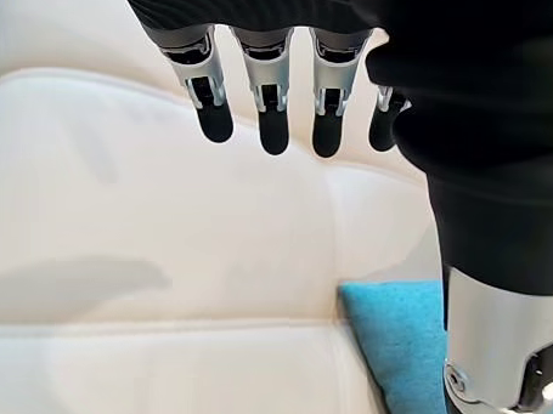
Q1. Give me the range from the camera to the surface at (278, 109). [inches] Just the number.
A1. 7.3

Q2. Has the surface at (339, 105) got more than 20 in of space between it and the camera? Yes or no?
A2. no

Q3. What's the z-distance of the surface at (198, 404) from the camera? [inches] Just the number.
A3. 10.8

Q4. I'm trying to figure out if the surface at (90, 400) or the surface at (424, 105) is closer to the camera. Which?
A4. surface at (424, 105)

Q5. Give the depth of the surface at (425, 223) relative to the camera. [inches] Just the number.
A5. 18.9

